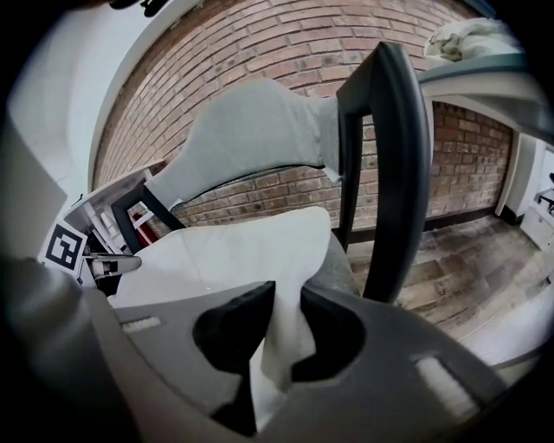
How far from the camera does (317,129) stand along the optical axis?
189 millimetres

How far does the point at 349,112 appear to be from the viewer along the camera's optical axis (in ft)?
0.336

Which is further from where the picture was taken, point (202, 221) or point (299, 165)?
point (202, 221)

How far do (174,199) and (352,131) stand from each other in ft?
1.461

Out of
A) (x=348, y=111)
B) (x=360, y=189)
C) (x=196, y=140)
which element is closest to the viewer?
(x=348, y=111)

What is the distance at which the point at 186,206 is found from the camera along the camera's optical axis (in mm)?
764

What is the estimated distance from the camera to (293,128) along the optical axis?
235 millimetres

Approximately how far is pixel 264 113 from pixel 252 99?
0.188ft

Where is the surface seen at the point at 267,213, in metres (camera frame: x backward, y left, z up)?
(-0.684, 0.070, 0.028)

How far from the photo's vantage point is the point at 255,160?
330 mm

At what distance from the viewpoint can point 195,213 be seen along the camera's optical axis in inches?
30.92

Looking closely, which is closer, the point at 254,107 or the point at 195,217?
the point at 254,107

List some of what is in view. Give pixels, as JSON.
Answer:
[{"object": "cushion", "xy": [282, 342]}]

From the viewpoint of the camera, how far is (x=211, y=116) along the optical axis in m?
0.292

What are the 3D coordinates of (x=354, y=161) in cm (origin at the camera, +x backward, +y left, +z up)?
(-14.3, -9.2, 7.1)

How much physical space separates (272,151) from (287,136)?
0.058 metres

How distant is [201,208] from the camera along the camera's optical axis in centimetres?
75.1

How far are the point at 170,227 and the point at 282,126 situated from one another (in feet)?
1.354
